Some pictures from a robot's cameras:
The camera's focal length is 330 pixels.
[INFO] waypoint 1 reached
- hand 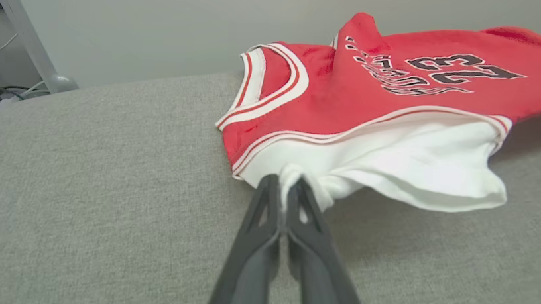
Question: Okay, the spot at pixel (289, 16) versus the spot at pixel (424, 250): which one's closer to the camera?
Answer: the spot at pixel (424, 250)

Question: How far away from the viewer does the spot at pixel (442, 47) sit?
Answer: 39.2 cm

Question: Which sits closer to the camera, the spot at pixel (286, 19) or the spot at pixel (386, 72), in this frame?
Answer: the spot at pixel (386, 72)

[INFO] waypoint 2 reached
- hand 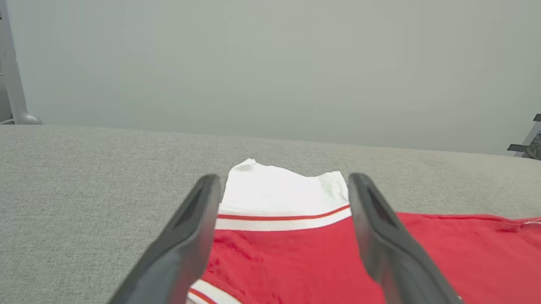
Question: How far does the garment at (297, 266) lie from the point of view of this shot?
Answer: 26.0 cm

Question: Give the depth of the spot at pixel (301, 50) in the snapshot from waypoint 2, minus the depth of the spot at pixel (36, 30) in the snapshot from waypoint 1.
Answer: 13.3 cm

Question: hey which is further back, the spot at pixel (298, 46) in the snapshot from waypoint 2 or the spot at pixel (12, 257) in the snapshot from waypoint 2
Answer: the spot at pixel (298, 46) in the snapshot from waypoint 2

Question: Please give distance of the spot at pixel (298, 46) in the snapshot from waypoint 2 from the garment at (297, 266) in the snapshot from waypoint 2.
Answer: 48.3 cm

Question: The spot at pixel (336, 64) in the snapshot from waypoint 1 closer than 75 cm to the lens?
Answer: yep

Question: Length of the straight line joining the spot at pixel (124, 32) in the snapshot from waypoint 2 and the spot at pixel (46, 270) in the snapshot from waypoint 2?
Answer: 47.8 cm

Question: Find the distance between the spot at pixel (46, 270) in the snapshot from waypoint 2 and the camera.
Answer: 22.4 cm

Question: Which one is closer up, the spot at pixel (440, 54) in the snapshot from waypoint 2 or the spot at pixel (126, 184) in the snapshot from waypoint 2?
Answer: the spot at pixel (126, 184) in the snapshot from waypoint 2

